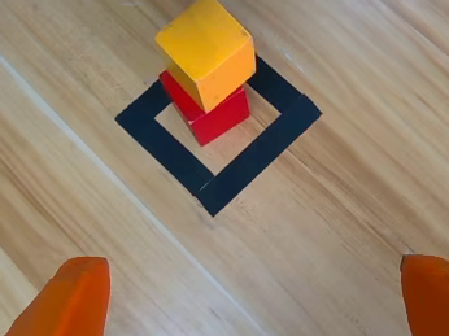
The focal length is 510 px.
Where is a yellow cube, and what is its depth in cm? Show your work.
Location: (205, 46)
Edge pixels: (178, 17), (238, 86)
Apparent size = sqrt((238 - 178)^2 + (86 - 17)^2) = 91 px
Real size: about 4.9 cm
Depth = focal length * real size / apparent size = 510 * 4.9 / 91 = 27.5 cm
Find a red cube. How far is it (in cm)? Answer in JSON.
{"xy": [208, 125], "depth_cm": 32.3}
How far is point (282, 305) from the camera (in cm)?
32.5
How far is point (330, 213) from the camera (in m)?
0.332
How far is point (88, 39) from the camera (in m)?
0.371
